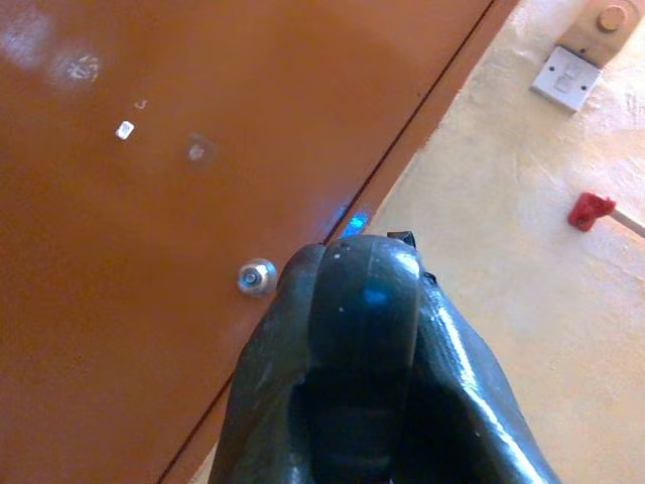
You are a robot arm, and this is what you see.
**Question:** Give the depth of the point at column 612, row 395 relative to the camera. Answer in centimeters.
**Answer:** 57.1 centimeters

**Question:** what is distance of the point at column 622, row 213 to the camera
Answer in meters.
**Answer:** 0.586 meters

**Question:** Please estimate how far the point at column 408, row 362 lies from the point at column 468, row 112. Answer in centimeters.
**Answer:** 62.8 centimeters

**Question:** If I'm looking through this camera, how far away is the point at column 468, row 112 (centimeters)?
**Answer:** 61.7 centimeters

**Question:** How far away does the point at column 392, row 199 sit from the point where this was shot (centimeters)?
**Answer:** 62.0 centimeters

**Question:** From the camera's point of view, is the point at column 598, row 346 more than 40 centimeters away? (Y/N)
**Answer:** Y

